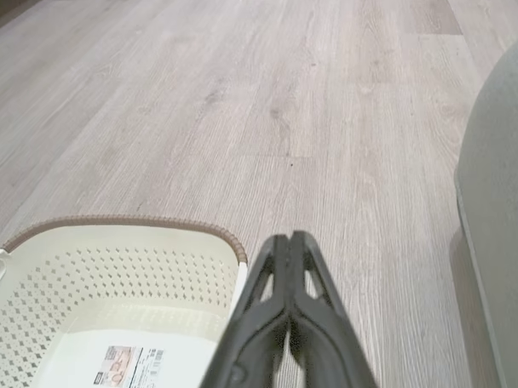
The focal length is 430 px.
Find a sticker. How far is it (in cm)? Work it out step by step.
Position in the image: (129, 372)
Endpoints: (100, 365), (159, 371)
Apparent size = √((159 - 100)² + (371 - 365)²) = 59 px
Physical size ≈ 7.6 cm
Distance = focal length · physical size / apparent size = 430 · 7.6 / 59 = 55.4 cm
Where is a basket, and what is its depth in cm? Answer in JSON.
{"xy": [76, 355], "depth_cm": 54.6}
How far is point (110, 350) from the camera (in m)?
0.548
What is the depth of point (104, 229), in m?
0.529
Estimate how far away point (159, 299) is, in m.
0.584
